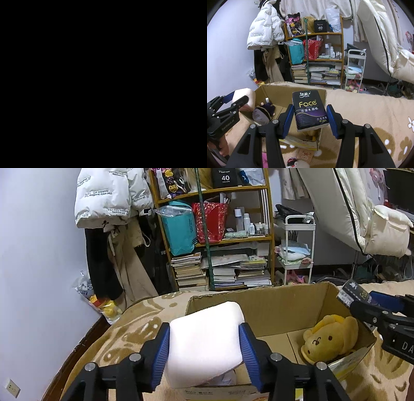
Query: Compute the depth of the dark Face tissue pack at (310, 111) in camera coordinates. A rough figure will do.
Result: About 4 inches.
Query: i need the depth for the patterned blanket at (368, 111)
A rough figure will do.
Result: About 10 inches.
Query: distance from camera to the point at (269, 102)? A rough figure will do.
Result: About 12 inches.
